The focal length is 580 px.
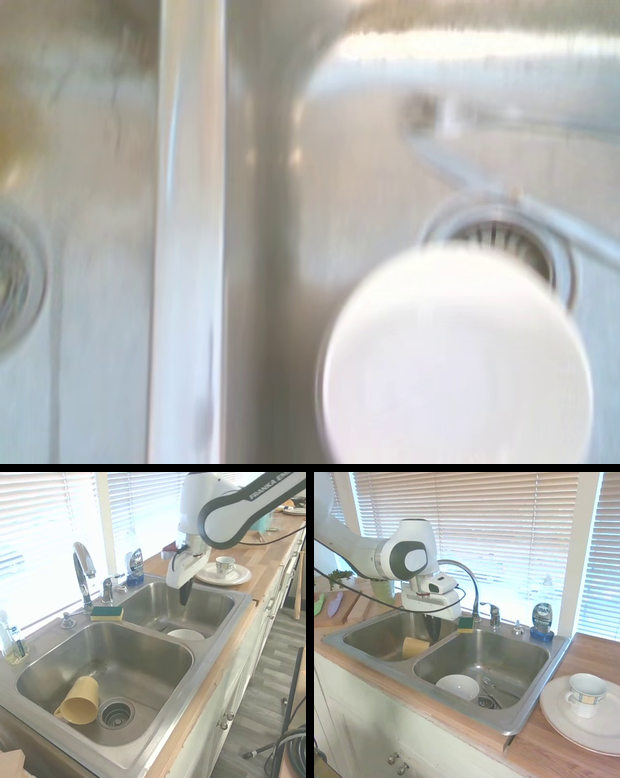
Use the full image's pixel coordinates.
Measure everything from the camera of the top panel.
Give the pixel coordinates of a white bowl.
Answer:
(455,358)

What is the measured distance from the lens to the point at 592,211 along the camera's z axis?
438 mm

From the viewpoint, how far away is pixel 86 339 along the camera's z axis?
415 millimetres

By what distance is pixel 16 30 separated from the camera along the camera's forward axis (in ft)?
1.44

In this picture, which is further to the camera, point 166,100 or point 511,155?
point 511,155

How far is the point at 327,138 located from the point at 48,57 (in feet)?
0.71

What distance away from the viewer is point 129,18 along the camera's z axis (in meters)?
0.44

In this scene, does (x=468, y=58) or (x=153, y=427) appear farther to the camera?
(x=468, y=58)

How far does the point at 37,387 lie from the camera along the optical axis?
1.345 ft

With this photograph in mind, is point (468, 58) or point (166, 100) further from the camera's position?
point (468, 58)

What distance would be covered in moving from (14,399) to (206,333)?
9.93 inches

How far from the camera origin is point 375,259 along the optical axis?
16.89 inches

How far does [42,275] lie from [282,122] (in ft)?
0.68

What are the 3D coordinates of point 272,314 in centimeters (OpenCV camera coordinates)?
(-3.2, 5.7, 41.2)

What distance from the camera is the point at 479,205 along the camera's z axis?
436 mm

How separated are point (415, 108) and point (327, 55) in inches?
3.13

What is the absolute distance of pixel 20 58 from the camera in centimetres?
43.7

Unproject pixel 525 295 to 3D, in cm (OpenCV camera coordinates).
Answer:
(12.2, 3.5, 34.4)
